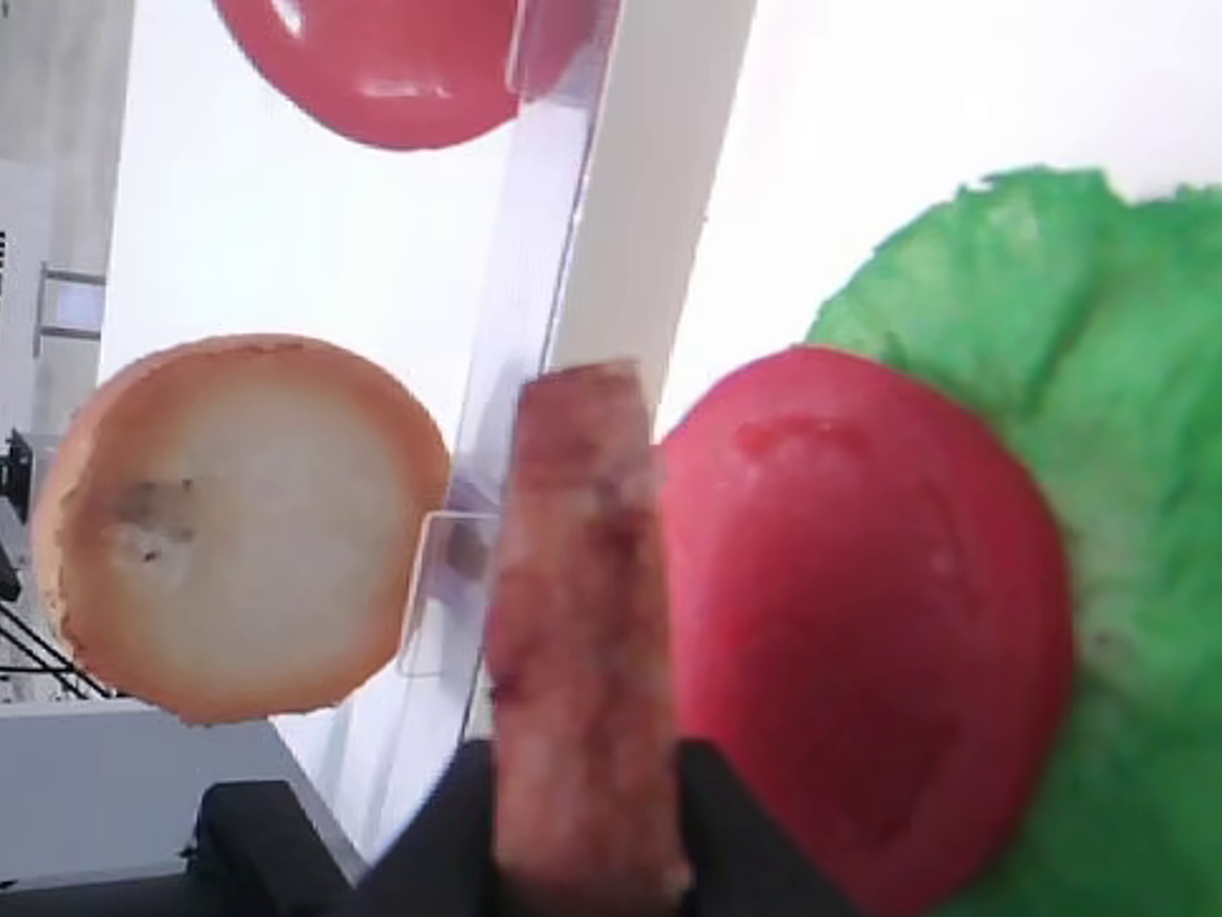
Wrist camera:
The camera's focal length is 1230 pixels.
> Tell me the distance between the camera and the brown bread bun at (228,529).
27.9 centimetres
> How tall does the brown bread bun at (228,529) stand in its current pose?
9.8 centimetres
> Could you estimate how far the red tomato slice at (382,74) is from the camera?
24.8 centimetres
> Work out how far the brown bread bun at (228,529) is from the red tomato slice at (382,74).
10.3 centimetres
